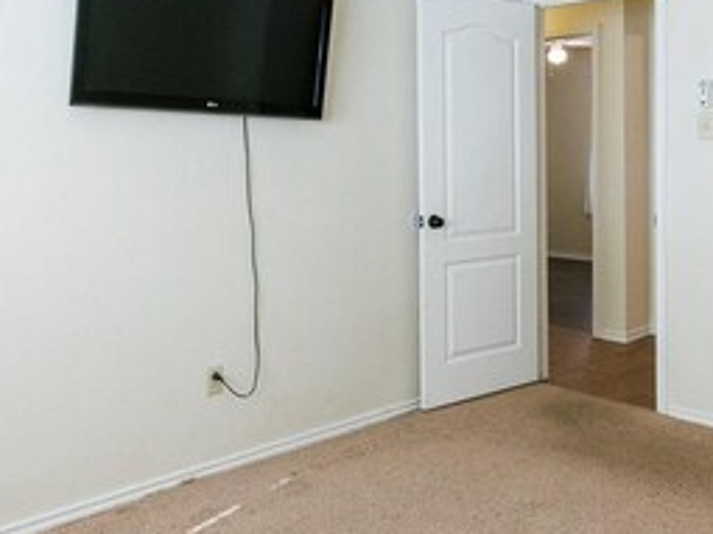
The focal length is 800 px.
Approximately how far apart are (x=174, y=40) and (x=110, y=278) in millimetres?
884

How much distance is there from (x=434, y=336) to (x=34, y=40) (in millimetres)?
2182

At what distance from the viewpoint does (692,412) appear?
363 cm

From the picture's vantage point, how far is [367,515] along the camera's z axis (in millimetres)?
2923

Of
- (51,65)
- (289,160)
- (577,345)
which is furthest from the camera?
(577,345)

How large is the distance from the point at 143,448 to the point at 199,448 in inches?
9.0

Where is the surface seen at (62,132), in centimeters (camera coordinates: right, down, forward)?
(-99, -48, 287)

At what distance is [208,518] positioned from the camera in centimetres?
299

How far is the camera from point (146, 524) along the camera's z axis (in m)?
2.98

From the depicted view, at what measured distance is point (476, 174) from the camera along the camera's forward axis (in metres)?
3.98

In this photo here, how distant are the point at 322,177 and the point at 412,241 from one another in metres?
0.63

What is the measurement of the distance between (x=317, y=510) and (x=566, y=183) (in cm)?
649

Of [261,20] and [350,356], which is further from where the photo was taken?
[350,356]

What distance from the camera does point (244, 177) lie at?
3320mm

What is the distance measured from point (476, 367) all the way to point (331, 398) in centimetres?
82

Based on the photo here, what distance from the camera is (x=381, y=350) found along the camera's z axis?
12.7 ft

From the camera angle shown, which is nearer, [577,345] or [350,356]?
[350,356]

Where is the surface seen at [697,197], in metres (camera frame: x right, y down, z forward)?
(1.56, -0.32, 3.45)

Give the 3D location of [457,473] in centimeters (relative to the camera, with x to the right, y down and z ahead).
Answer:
(41, 79, 322)

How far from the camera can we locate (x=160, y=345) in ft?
10.5

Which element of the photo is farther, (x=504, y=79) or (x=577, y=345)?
(x=577, y=345)

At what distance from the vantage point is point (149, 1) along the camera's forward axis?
2.85 meters

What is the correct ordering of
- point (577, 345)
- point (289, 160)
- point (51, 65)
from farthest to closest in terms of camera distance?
point (577, 345)
point (289, 160)
point (51, 65)
